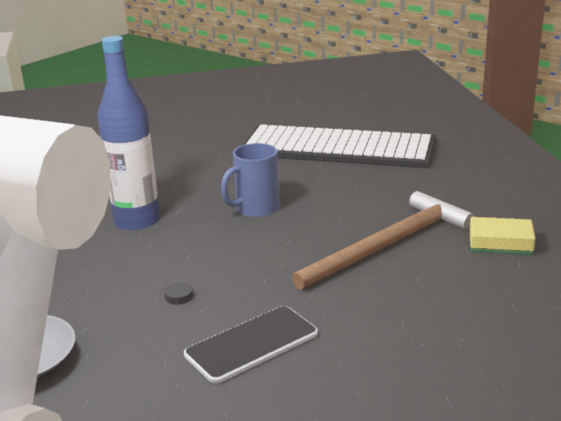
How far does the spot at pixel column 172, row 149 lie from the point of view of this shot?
1.61 metres
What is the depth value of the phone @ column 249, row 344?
1.02 metres
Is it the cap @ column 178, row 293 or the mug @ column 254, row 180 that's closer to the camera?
the cap
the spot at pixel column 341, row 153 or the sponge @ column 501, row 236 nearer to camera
the sponge @ column 501, row 236
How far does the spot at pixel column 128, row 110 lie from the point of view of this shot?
1.24 metres
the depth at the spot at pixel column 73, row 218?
0.67 metres
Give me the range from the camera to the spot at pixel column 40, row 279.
0.67 metres
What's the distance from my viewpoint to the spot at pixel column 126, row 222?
1.31 metres
